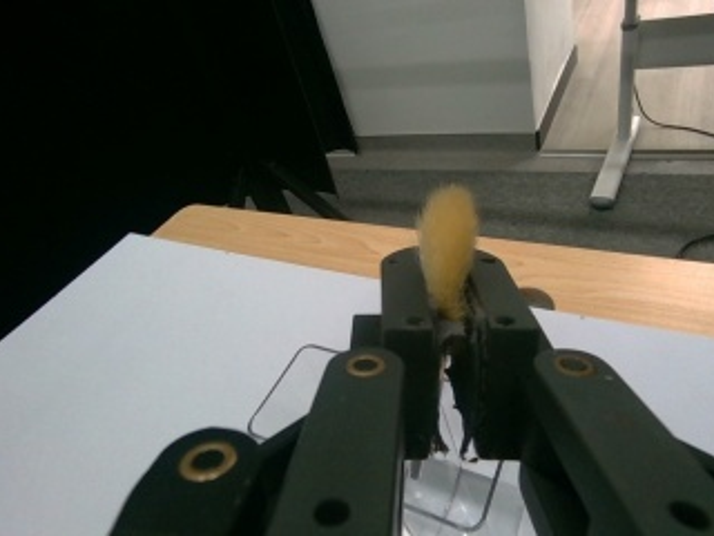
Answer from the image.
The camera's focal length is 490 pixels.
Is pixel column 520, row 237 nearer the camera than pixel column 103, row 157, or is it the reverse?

pixel column 103, row 157

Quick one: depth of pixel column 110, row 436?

approx. 426 mm

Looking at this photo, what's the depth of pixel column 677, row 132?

approx. 1604 mm

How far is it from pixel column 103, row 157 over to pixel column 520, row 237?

approx. 1131 mm

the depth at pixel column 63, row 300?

approx. 610 mm

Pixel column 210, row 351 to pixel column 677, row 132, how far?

approx. 1778 mm

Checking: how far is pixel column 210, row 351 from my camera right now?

approx. 468 mm

